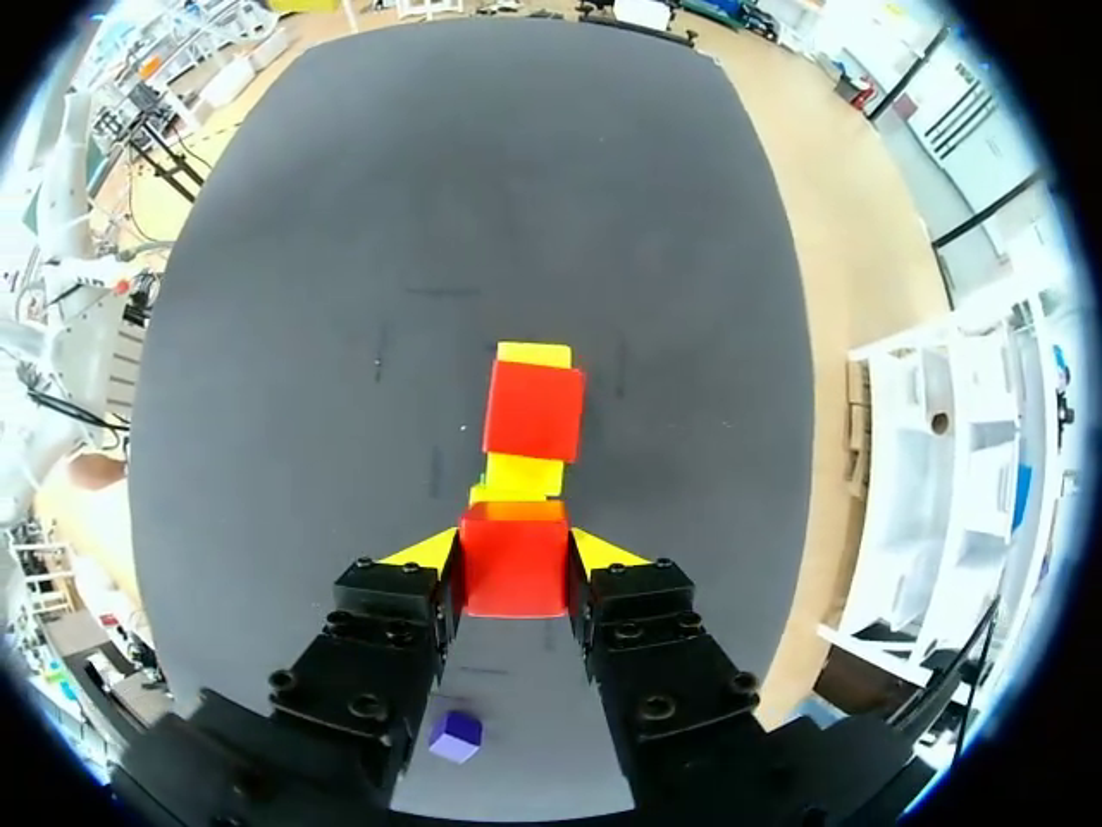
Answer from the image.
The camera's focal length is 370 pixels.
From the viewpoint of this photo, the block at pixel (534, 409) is 4.5 inches away.
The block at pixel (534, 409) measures 1.2 inches across.
